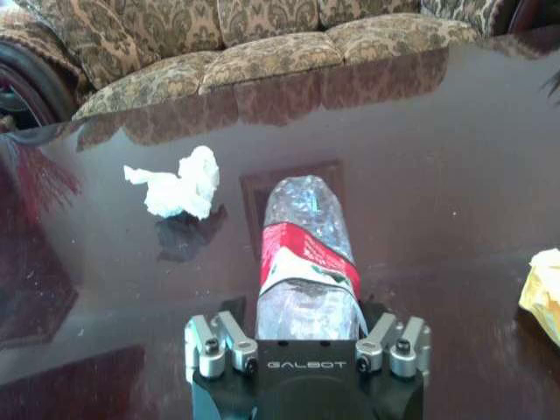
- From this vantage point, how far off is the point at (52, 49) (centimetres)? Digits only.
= 114.6
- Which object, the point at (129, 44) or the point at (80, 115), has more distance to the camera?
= point at (129, 44)
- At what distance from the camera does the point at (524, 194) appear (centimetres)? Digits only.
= 30.3
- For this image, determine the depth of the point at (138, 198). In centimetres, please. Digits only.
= 41.3
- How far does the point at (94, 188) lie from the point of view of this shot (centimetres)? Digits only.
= 45.3
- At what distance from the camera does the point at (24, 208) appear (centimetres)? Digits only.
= 44.1
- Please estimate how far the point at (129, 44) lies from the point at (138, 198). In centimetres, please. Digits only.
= 125.0
